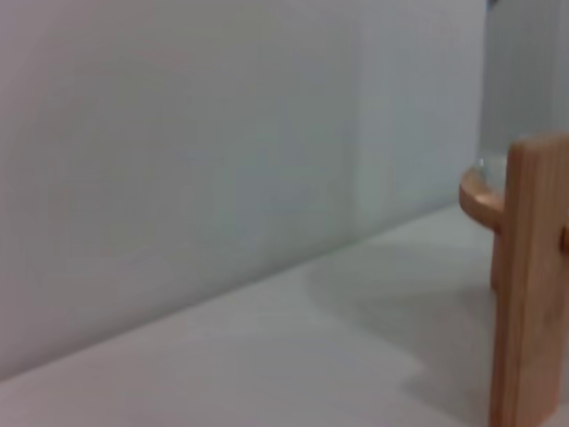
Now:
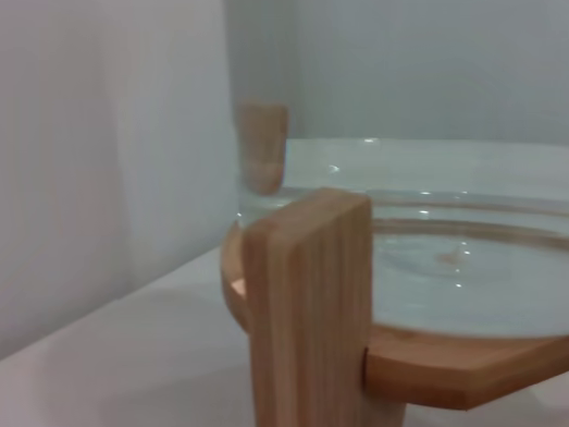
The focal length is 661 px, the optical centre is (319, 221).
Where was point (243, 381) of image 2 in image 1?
[449, 298]
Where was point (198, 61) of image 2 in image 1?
[418, 76]
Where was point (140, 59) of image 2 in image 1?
[382, 72]
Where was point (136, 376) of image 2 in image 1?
[374, 288]
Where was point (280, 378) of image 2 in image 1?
[521, 225]
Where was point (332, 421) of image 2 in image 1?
[544, 260]
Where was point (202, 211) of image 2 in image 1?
[409, 190]
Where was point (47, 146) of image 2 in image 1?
[320, 129]
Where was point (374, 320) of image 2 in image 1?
out of view
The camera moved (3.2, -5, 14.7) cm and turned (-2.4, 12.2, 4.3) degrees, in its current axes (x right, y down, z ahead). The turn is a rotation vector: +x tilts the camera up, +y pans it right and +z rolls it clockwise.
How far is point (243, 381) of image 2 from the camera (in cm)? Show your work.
In image 1: (449, 298)
Lens distortion: small
Without the rotation = (449, 298) rotated by (2.4, -12.2, -4.3) degrees = (311, 264)
Parallax in y = 264 - 381 = -117 px
Pixels from centre = 264 - 221 = 43 px
Depth = (focal length * move down - pixels from centre * move ahead) / parallax = (661 * (-5) - 43 * 14.7) / (-117) = (-3305 - 632.1) / (-117) = -3937.1 / (-117) = 33.7 cm
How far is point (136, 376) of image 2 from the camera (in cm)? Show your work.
In image 1: (374, 288)
Lens distortion: small
Without the rotation = (374, 288) rotated by (2.4, -12.2, -4.3) degrees = (237, 261)
Parallax in y = 261 - 376 = -115 px
Pixels from centre = 261 - 221 = 40 px
Depth = (focal length * move down - pixels from centre * move ahead) / parallax = (661 * (-5) - 40 * 14.7) / (-115) = (-3305 - 588) / (-115) = -3893 / (-115) = 33.9 cm
